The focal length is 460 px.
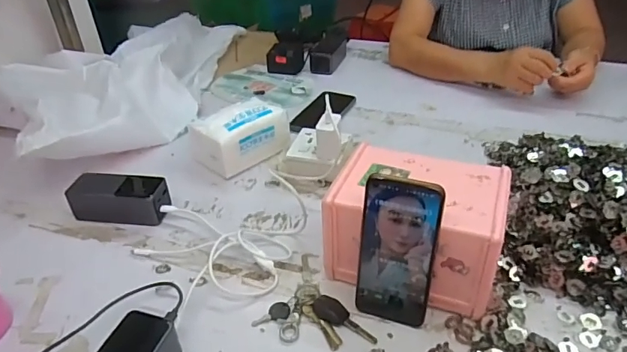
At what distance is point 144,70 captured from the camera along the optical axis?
87.1cm

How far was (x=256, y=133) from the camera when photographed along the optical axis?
73.2cm

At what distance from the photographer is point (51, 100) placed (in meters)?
0.742

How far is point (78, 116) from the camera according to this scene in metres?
0.749

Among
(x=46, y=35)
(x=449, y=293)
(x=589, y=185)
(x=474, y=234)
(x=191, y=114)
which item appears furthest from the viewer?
(x=46, y=35)

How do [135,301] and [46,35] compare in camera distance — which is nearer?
[135,301]

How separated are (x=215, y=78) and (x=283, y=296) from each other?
678mm

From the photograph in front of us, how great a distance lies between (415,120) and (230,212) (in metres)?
0.406

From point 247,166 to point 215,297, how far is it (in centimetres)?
26.6

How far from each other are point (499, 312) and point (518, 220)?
0.460ft

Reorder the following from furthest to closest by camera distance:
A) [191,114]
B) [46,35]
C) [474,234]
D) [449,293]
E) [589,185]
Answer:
[46,35] → [191,114] → [589,185] → [449,293] → [474,234]

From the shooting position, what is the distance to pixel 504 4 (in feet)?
3.519

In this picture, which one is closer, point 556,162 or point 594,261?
point 594,261

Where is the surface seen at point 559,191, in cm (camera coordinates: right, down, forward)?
(30.2, 1.9, 56.0)

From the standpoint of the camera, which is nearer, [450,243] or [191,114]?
[450,243]

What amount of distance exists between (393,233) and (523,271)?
190 millimetres

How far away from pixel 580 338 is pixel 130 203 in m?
0.566

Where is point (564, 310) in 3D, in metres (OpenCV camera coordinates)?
(0.275, 0.148, 0.500)

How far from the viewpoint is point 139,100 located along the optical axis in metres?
0.829

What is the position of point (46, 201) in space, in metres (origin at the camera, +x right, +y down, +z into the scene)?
(-0.412, 0.040, 0.705)

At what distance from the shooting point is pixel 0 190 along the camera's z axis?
737 millimetres

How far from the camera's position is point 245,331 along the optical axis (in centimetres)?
49.3

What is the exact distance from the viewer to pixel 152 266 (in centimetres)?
58.0
